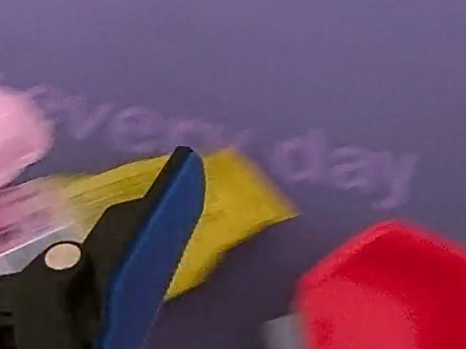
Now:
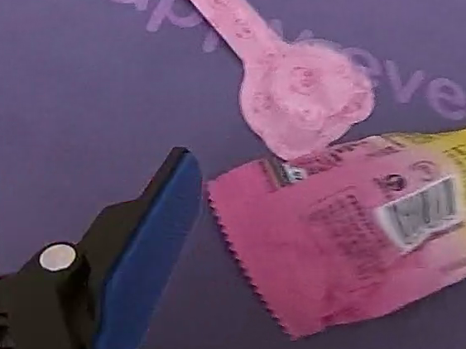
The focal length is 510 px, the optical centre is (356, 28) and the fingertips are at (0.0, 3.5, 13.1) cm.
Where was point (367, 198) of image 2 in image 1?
out of view
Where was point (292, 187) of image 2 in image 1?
out of view
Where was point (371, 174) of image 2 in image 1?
out of view
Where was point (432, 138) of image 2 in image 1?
[86, 179]
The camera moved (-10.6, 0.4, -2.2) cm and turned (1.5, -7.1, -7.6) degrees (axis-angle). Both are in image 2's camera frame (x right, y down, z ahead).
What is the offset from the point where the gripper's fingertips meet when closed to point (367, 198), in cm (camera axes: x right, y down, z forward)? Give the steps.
Match in image 1: out of view, so can't triangulate
Depth by eye: about 14.4 cm
Right of the camera: about 0.3 cm
Down from the camera: about 5.0 cm
From the fingertips = (right, down, depth) - fingertips = (0.3, 5.0, 14.4) - (0.0, 3.5, 13.1) = (0.3, 1.5, 1.3) cm
Between the fingers? no
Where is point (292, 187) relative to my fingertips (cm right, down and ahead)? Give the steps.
Match in image 1: out of view, so can't triangulate
Depth by eye: about 14.5 cm
Right of the camera: about -1.9 cm
Down from the camera: about 4.7 cm
From the fingertips = (right, down, depth) - fingertips = (-1.9, 4.7, 14.5) - (0.0, 3.5, 13.1) = (-1.9, 1.2, 1.4) cm
Between the fingers? maybe
